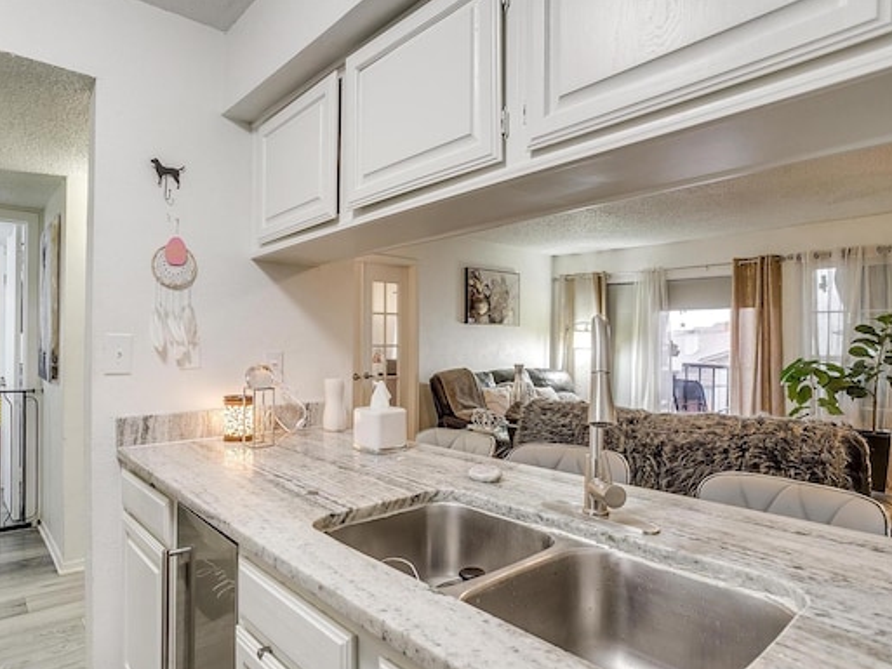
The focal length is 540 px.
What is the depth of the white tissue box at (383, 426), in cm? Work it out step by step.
Edges: (353, 430), (407, 430)
Actual span ≈ 17.3 cm
Span in pixels = 407 - 353 = 54 px
Distance from the camera = focal length * actual span / span in pixels = 540 * 17.3 / 54 = 173.0 cm
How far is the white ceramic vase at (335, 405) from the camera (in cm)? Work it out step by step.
Edges: (334, 377), (334, 432)
Actual span ≈ 21.7 cm
Span in pixels = 432 - 377 = 55 px
Distance from the camera = focal length * actual span / span in pixels = 540 * 21.7 / 55 = 213.1 cm
